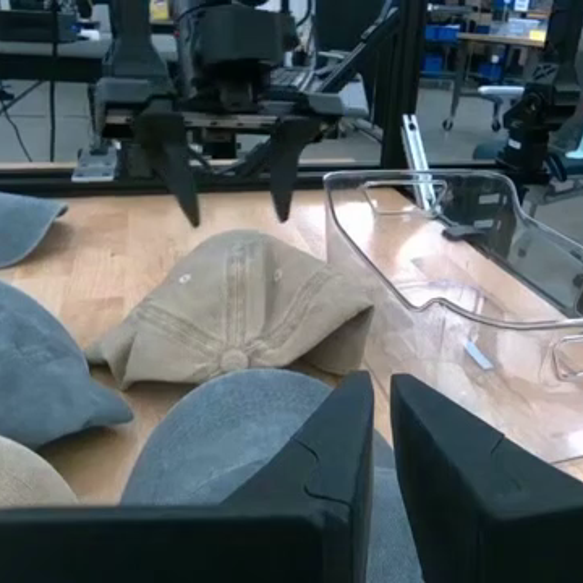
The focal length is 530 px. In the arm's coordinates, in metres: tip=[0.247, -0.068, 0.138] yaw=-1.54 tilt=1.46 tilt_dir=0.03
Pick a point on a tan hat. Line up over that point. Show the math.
Tan hat: at (234, 316)
Going straight down, the gripper lands: below the picture
Offset right in the picture ≈ -0.068 m
Offset up in the picture ≈ 0.224 m
Picture right, in the arm's axes = (cos(yaw), sin(yaw)) = (cos(-1.54), sin(-1.54)) = (0.031, -1.000)
Picture up, in the arm's axes = (-sin(yaw), cos(yaw)) = (1.000, 0.031)
Move = offset right × picture right + offset up × picture up = -0.068 × (0.031, -1.000) + 0.224 × (1.000, 0.031) = (0.222, 0.075) m
Target = tip + move = (0.247, -0.068) + (0.222, 0.075) = (0.469, 0.007) m
Distance to move = √(0.222² + 0.075²) = 0.234 m
Lined up before moving (within 0.02 m)? 0.234 ≥ 0.02, so no
